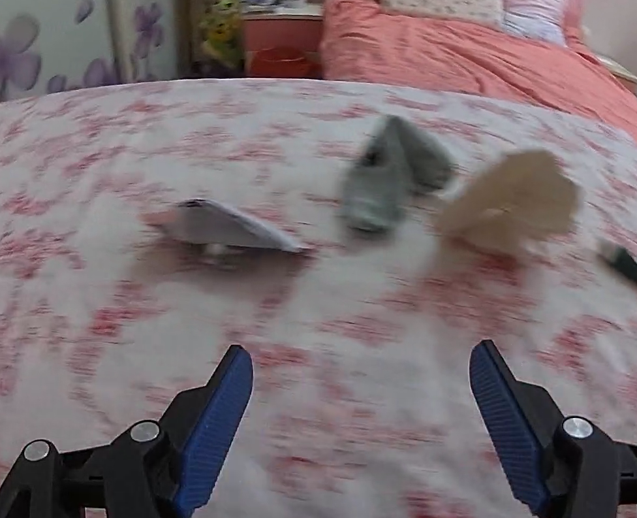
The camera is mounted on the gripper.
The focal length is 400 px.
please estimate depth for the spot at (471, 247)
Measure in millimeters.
233 mm

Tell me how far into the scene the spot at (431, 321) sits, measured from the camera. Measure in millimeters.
196 mm

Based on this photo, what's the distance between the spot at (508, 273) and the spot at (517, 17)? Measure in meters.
2.239 m

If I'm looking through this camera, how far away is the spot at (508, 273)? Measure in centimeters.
21.9 cm

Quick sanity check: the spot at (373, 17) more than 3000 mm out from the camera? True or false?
false

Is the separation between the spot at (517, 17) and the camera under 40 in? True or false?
false

